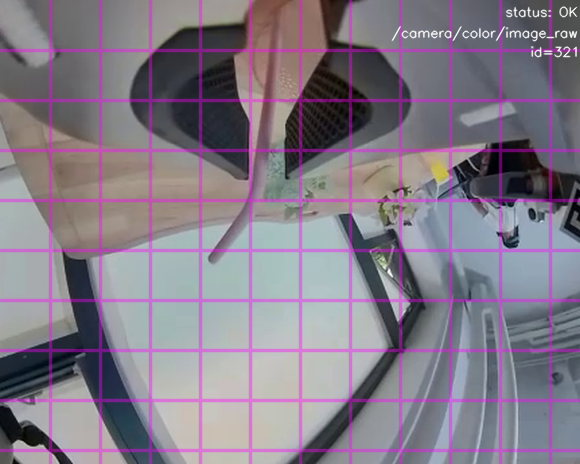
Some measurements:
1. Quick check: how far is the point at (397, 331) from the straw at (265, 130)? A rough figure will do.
The distance is about 1.77 m.
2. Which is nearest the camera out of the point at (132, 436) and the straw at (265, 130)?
Going with the straw at (265, 130).
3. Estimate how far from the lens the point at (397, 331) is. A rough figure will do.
Somewhere near 1.42 m.
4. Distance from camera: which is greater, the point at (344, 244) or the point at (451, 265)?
the point at (451, 265)
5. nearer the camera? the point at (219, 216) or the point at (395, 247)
That's the point at (219, 216).
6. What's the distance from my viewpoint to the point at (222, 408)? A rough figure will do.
Approximately 0.55 m.
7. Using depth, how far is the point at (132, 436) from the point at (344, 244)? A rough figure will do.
I'd say 1.61 m.
